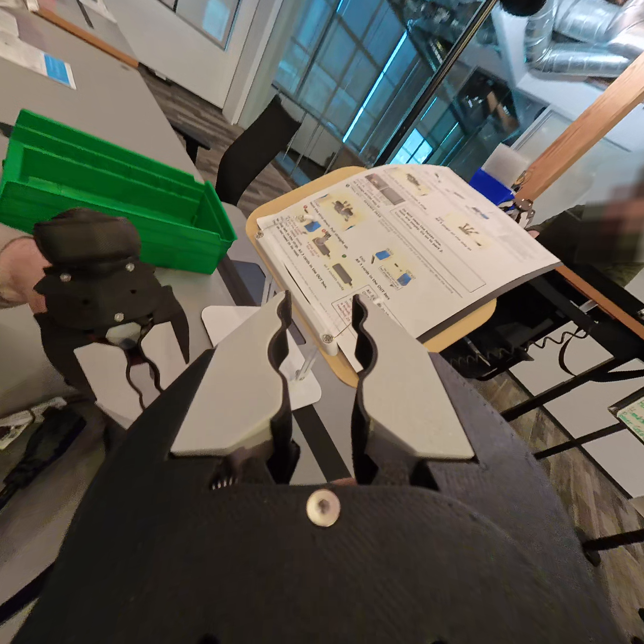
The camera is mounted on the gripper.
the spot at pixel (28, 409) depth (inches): 10.4
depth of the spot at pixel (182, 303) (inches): 18.1
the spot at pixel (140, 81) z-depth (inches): 50.1
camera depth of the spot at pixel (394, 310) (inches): 13.5
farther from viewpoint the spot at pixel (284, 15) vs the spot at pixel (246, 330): spot at pixel (284, 15)
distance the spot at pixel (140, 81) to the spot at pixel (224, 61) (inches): 159.0
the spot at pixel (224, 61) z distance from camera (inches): 161.5
